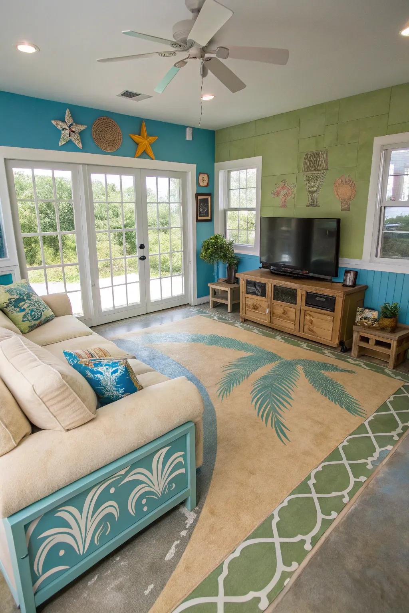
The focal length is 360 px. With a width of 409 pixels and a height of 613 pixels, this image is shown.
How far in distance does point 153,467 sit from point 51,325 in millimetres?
2125

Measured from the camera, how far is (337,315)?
12.7 feet

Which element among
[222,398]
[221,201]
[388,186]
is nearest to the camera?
[222,398]

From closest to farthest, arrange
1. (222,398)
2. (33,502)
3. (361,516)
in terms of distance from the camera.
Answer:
(33,502) → (361,516) → (222,398)

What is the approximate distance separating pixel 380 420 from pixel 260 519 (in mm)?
1358

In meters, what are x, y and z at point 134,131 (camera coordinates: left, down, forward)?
(0.93, -2.32, 4.70)

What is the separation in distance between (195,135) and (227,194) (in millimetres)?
1015

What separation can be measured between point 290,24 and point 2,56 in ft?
7.12

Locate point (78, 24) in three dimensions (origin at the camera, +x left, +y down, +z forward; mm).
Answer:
(809, -1810, 2281)

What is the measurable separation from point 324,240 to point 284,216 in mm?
898

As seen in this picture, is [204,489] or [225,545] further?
[204,489]

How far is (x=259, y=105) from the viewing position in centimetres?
420

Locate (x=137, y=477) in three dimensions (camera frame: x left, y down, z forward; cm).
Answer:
(30, 78, 161)

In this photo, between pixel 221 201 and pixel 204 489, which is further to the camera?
pixel 221 201

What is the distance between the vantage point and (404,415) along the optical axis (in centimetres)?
275

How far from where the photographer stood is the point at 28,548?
4.27 ft

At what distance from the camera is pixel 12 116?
369cm

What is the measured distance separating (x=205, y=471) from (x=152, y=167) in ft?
13.5

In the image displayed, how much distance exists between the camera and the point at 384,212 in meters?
3.86

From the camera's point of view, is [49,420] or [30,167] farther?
[30,167]

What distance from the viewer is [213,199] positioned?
586cm

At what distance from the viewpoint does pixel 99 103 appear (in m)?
4.08

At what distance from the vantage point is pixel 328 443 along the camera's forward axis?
96.1 inches
